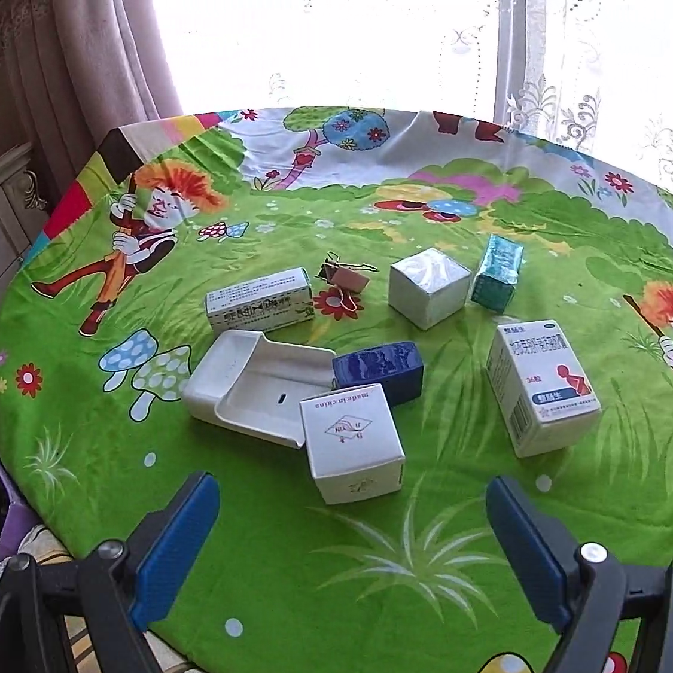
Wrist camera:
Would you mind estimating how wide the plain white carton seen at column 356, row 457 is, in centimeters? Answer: Just about 4.0 cm.
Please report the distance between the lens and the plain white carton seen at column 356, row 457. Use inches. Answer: Roughly 6.0 in from the viewpoint.
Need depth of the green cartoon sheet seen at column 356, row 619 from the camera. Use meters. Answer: Close to 0.144 m.
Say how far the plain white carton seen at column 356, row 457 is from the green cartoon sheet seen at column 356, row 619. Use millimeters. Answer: It comes to 80 mm.
